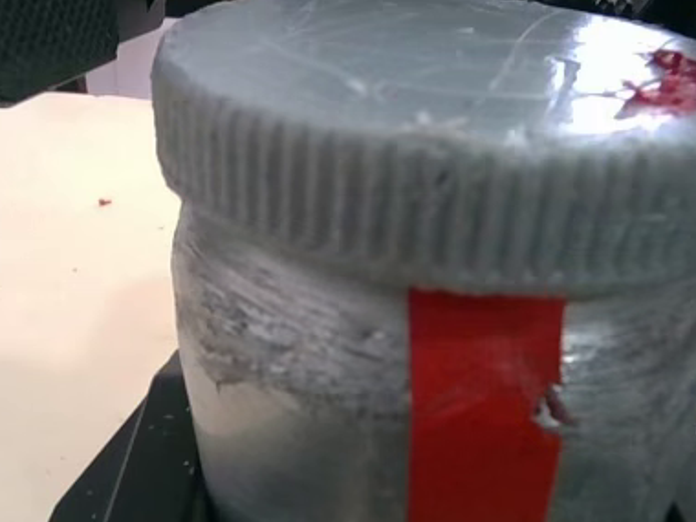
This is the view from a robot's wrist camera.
How far does the spot at pixel (370,491) lie from the point of view of this shot?
(A) 1.2 in (B) 2.1 in
Answer: B
How far does the spot at pixel (96,4) lie from the point of view of this shot?
(A) 3.1 in (B) 2.1 in
Answer: A
How far does the spot at pixel (77,59) lie from the point of view of this shot?
(A) 1.6 in (B) 3.1 in (C) 0.8 in
Answer: B
